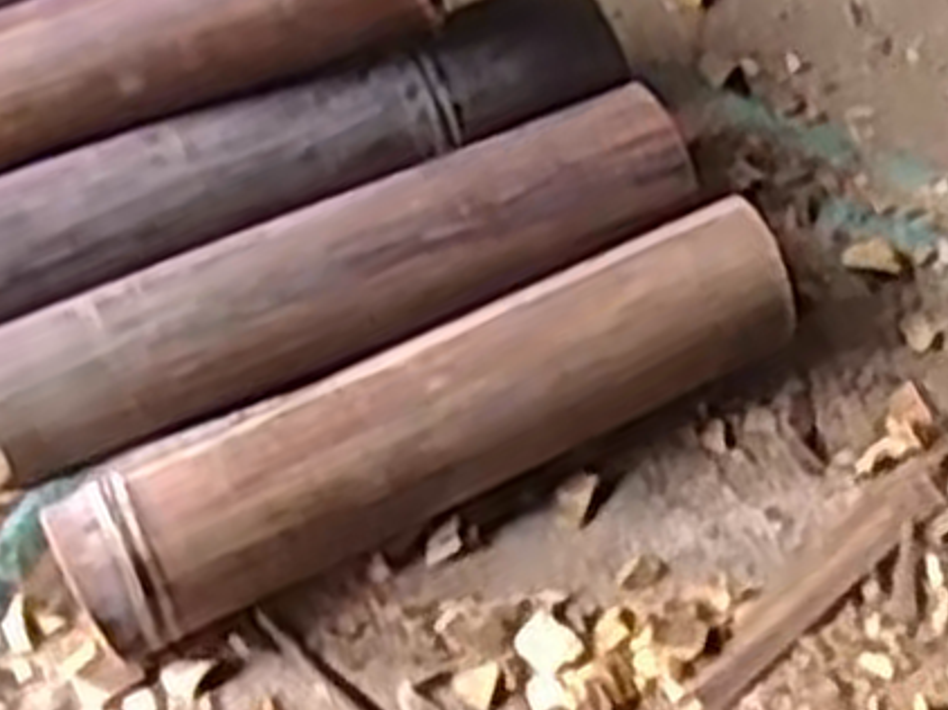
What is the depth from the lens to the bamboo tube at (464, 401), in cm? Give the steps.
Edge pixels: (67, 590), (779, 250)
True size parallel to the image plane ≈ 27.7 cm
Size in the image = sqrt((779 - 67)^2 + (590 - 250)^2) = 789 px
Focal length ≈ 1770 px
Depth = focal length * true size / size in the image = 1770 * 27.7 / 789 = 62.1 cm
